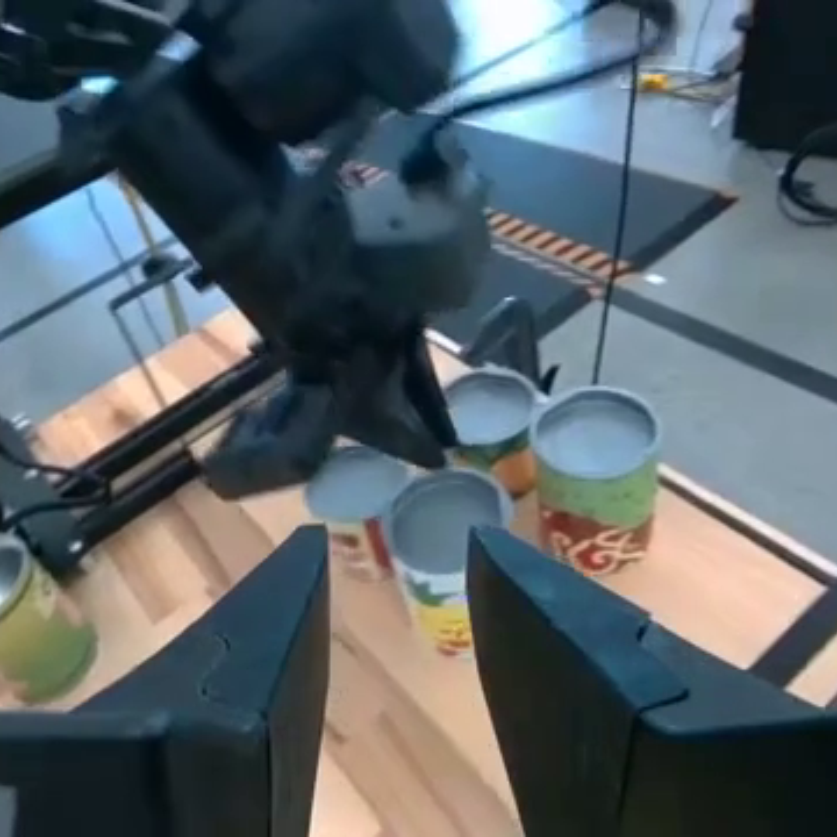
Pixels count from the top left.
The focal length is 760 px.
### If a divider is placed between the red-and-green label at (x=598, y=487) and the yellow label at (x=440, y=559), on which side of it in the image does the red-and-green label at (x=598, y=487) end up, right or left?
right

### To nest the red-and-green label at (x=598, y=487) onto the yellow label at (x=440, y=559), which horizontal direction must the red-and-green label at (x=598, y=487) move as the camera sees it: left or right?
left

